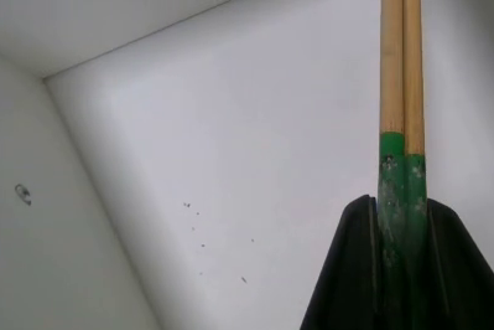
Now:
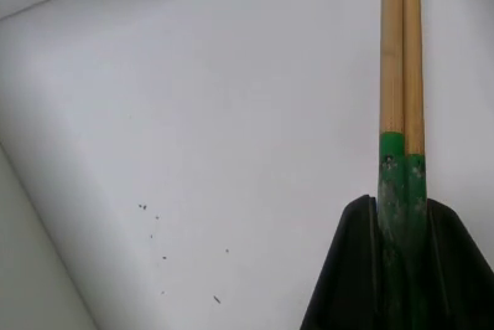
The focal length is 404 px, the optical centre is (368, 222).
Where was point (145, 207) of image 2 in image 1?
[189, 205]
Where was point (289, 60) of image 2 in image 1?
[305, 92]
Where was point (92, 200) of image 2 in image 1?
[148, 200]
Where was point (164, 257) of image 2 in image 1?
[203, 246]
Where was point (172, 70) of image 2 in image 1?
[214, 99]
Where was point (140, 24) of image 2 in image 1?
[190, 64]
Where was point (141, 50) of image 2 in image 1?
[191, 84]
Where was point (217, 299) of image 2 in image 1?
[244, 280]
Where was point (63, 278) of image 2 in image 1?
[123, 262]
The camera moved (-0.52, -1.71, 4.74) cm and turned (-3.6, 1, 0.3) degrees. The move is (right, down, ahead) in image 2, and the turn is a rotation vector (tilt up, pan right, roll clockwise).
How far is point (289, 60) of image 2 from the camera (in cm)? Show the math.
In image 1: (305, 92)
Lens distortion: small
Without the rotation = (305, 92) rotated by (3.6, -1, -0.3) degrees = (295, 63)
Parallax in x = 295 - 289 = 6 px, too small to triangulate
Depth ≈ 19.7 cm
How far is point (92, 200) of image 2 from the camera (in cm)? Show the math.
In image 1: (148, 200)
Lens distortion: small
Without the rotation = (148, 200) rotated by (3.6, -1, -0.3) degrees = (137, 175)
Parallax in x = 137 - 92 = 45 px
Pixels from centre = 137 - 368 = -231 px
Depth = (focal length × move right - pixels from centre × move ahead) / parallax = (404 × (-0.52) - (-231) × 4.74) / 45 = (-210.08 - (-1094.94)) / 45 = 884.86 / 45 = 19.7 cm
